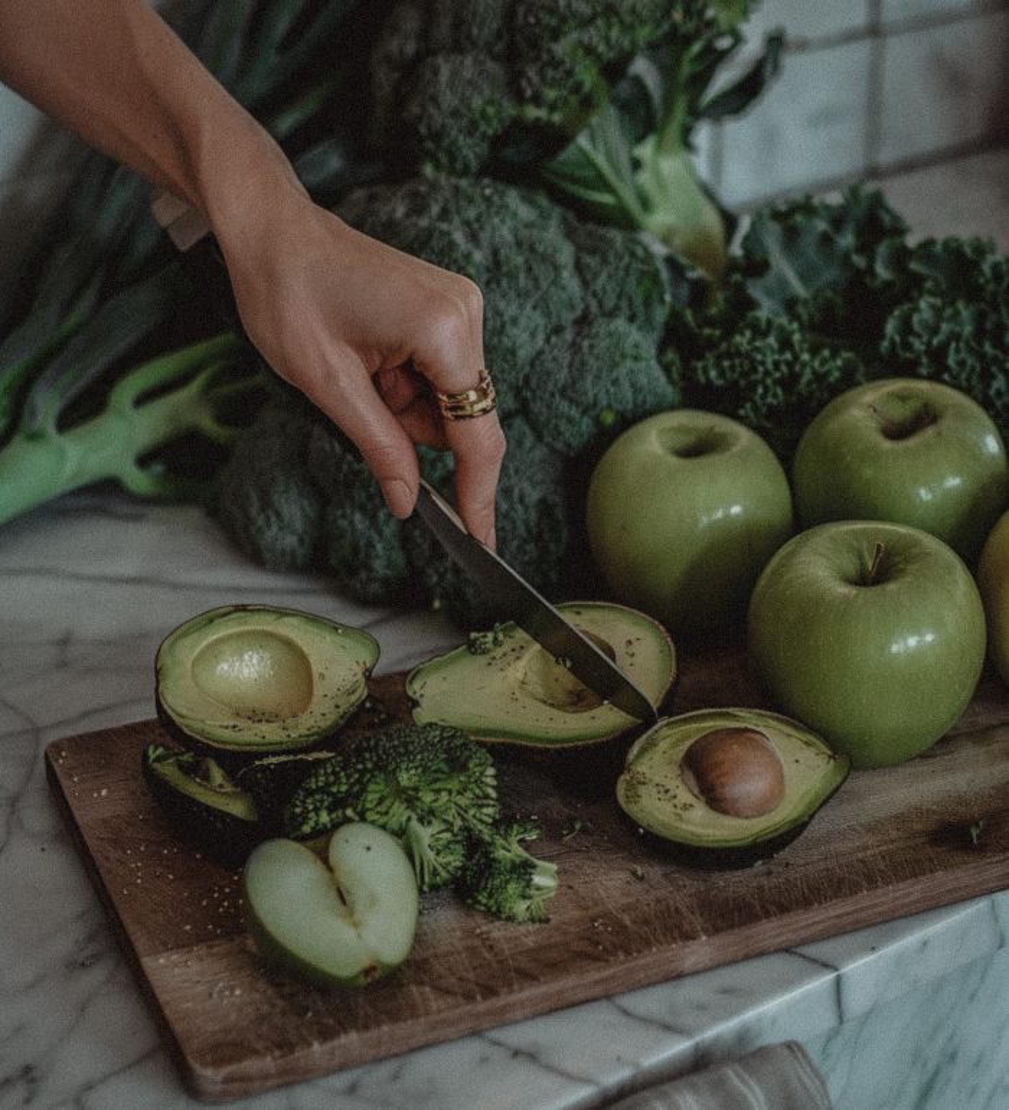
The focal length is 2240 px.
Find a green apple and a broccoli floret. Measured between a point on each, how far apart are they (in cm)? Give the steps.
Green apple: at (868, 636), depth ≈ 82.0 cm
Broccoli floret: at (404, 793), depth ≈ 77.5 cm
Difference in the image plane ≈ 17.6 cm
Depth difference = 82.0 − 77.5 = 4.5 cm
Total distance = √(difference in the image plane² + depth difference²) = √(17.6² + 4.5²) = 18.2 cm
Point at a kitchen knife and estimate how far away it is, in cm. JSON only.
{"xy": [532, 610], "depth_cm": 83.8}
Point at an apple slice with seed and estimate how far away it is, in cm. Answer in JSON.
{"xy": [333, 906], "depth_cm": 73.9}
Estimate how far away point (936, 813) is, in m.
0.823
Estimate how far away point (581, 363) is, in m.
0.964
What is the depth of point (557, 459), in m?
0.971
